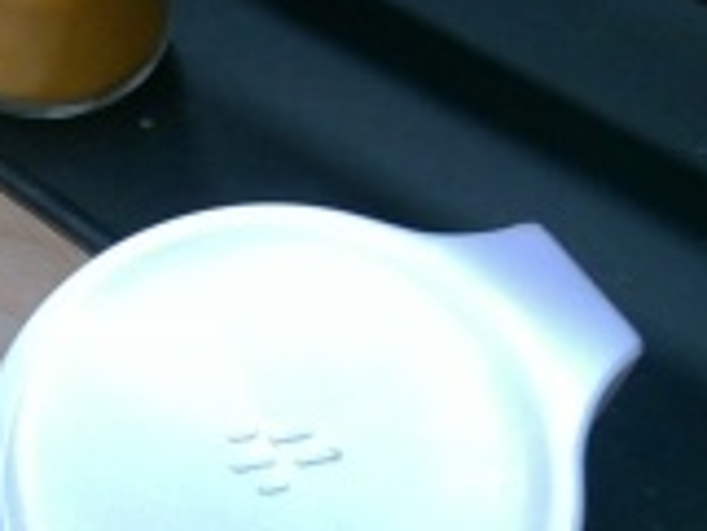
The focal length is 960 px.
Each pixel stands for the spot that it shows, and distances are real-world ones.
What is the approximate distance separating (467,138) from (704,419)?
9.7 cm

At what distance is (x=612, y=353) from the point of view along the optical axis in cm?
10.1

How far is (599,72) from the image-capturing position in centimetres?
29.2

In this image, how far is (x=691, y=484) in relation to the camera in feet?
0.728

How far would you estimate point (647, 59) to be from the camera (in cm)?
29.8

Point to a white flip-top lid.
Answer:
(283, 484)

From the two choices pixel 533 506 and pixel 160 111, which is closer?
pixel 533 506

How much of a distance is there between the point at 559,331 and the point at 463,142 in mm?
175

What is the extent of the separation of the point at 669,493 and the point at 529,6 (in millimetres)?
158

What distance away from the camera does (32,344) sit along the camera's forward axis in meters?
0.095

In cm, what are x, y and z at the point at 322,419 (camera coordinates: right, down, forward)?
(-0.3, 1.5, 9.3)

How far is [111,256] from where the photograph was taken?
0.101m

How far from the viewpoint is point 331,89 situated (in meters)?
0.277

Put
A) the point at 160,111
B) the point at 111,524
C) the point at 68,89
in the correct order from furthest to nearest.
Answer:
the point at 160,111
the point at 68,89
the point at 111,524

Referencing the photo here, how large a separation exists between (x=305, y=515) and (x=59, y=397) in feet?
0.088

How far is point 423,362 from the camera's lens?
98mm

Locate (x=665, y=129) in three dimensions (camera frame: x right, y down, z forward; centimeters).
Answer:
(8.8, -3.8, 28.2)

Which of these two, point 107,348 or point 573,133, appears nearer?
point 107,348
